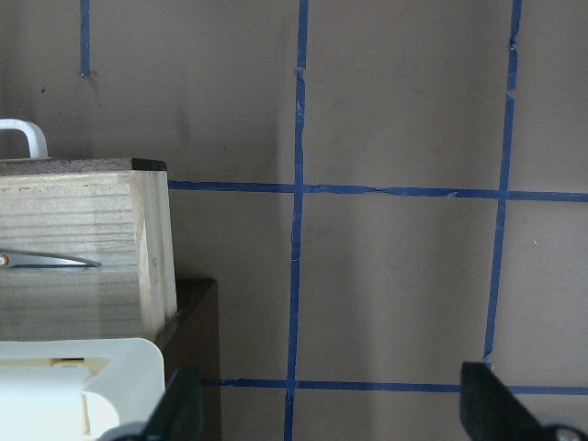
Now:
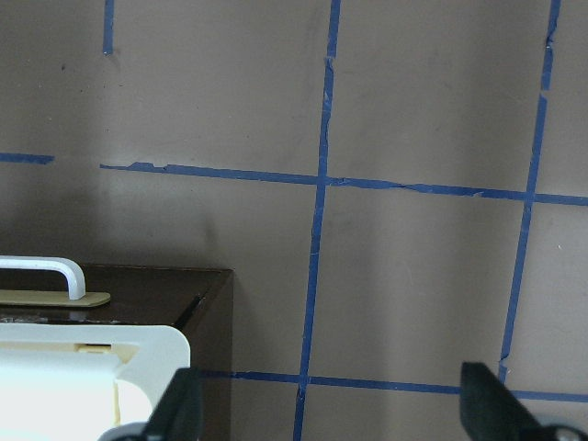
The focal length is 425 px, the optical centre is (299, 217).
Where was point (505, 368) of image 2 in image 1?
[489, 364]
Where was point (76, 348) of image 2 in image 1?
[51, 363]
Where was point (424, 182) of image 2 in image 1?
[399, 185]
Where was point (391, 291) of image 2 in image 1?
[373, 293]
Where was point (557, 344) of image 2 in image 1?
[539, 339]
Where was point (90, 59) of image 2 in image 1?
[68, 81]
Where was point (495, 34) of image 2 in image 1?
[460, 38]
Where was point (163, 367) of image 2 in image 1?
[133, 378]
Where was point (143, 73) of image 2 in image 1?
[120, 92]
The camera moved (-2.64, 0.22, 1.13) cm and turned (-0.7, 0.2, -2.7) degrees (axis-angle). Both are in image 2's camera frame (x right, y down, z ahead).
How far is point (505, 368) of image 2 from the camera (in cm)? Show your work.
Same point in image 1: (489, 364)
Lens distortion: small
Without the rotation = (489, 364) rotated by (0.7, -0.2, 2.7) degrees = (479, 367)
Parallax in x = 479 − 505 = -26 px
Pixels from centre = 479 − 299 = 180 px
Depth = (focal length × move right − pixels from centre × move ahead) / parallax = (425 × (-2.64) − 180 × 1.13) / (-26) = (-1122 − 203.4) / (-26) = -1325.4 / (-26) = 51.0 cm
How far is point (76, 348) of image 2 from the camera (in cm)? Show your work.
Same point in image 1: (51, 363)
Lens distortion: small
Without the rotation = (51, 363) rotated by (0.7, -0.2, 2.7) degrees = (44, 346)
Parallax in x = 44 − 76 = -32 px
Pixels from centre = 44 − 299 = -255 px
Depth = (focal length × move right − pixels from centre × move ahead) / parallax = (425 × (-2.64) − (-255) × 1.13) / (-32) = (-1122 − (-288.15)) / (-32) = -833.85 / (-32) = 26.1 cm
